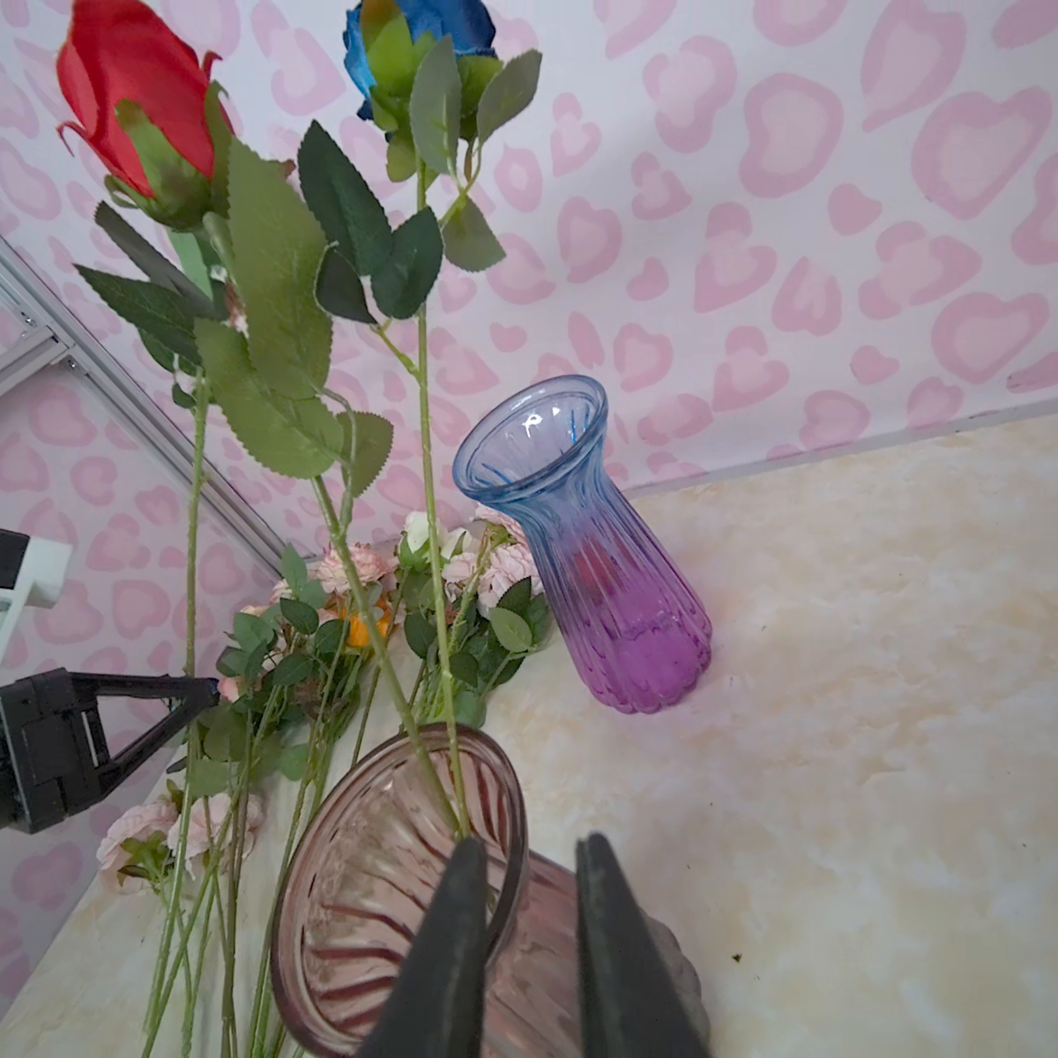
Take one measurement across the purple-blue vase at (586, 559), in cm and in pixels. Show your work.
Physical size ≈ 22.5 cm
Opposite edges: (512, 397), (656, 711)
Size in the image = √((656 − 512)² + (711 − 397)²) = 345 px
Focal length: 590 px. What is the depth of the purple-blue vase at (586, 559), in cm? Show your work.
Depth = focal length × physical size ÷ size in the image = 590 × 22.5 ÷ 345 = 38.5 cm
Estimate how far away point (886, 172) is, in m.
0.412
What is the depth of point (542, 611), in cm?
53.0
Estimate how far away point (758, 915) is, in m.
0.322
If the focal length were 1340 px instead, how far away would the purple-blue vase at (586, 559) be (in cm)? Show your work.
Depth = focal length × physical size ÷ size in the image = 1340 × 22.5 ÷ 345 = 87.4 cm
